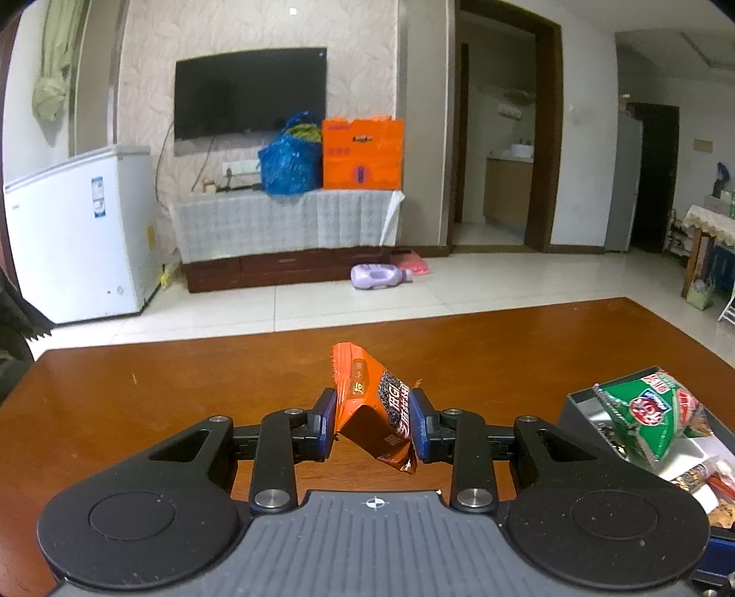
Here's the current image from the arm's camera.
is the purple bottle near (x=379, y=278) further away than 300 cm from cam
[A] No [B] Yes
[A]
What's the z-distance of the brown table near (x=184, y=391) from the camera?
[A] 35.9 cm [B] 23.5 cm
[A]
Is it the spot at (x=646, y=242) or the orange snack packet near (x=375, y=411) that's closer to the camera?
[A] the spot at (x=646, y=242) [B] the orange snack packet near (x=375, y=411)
[B]
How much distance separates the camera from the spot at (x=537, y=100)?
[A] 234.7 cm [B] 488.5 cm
[A]
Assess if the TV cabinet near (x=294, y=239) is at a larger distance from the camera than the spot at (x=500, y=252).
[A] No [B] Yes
[A]
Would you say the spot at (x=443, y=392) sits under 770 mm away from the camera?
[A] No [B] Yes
[B]
